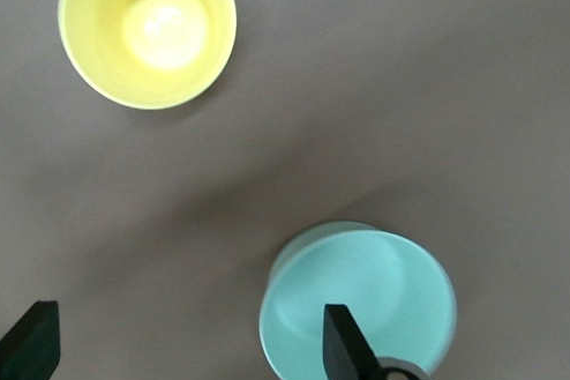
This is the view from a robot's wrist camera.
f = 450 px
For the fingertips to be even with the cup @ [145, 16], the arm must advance 107mm.
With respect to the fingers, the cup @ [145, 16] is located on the left.
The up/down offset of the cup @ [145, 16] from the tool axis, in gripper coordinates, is 126mm up.
